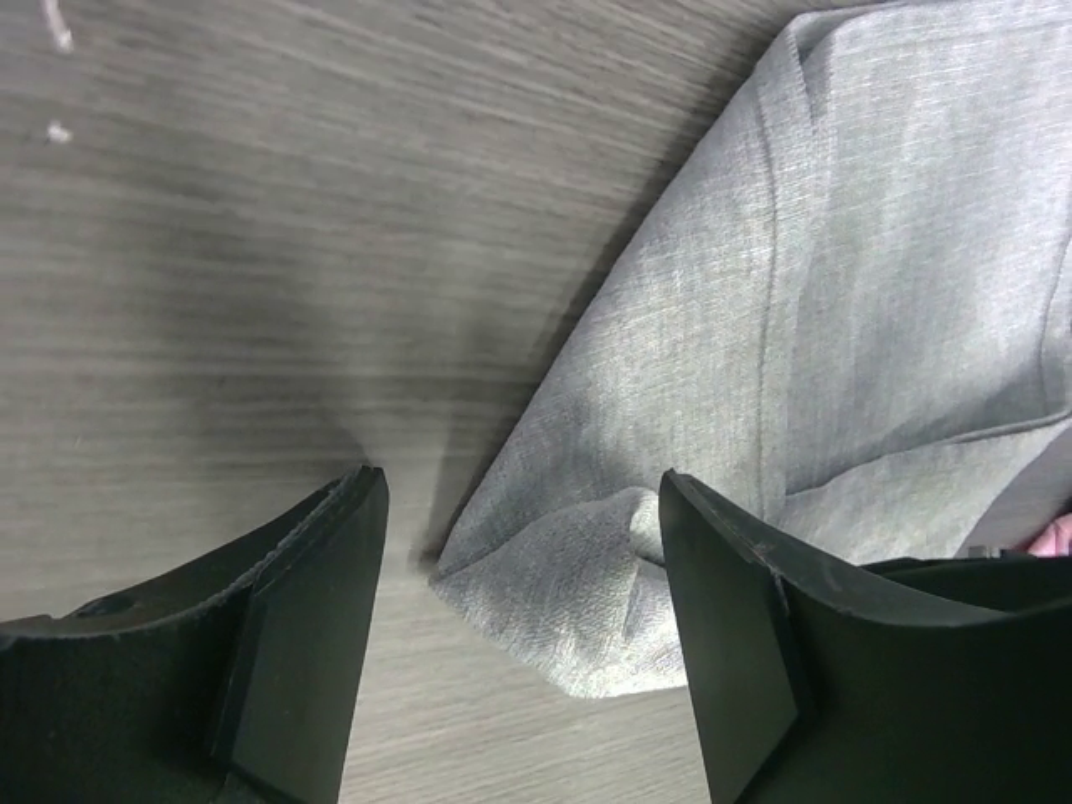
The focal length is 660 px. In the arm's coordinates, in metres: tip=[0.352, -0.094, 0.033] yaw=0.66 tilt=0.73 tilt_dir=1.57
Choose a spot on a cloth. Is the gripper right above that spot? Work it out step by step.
Cloth: pixel (824, 334)
Going straight down, the gripper lands at: (485, 456)
Error right in the picture: about 0.121 m
Error up in the picture: about 0.020 m
Picture right, in the arm's axes = (cos(yaw), sin(yaw)) = (cos(0.66), sin(0.66)) = (0.790, 0.613)
Picture up, in the arm's axes = (-sin(yaw), cos(yaw)) = (-0.613, 0.790)
Move = error right * picture right + error up * picture up = 0.121 * (0.790, 0.613) + 0.020 * (-0.613, 0.790) = (0.083, 0.090) m
Goal = tip + move = (0.352, -0.094) + (0.083, 0.090) = (0.435, -0.004) m
Length of the move = sqrt(0.083^2 + 0.090^2) = 0.122 m
Lined up (within 0.02 m)? 0.122 >= 0.02, so no
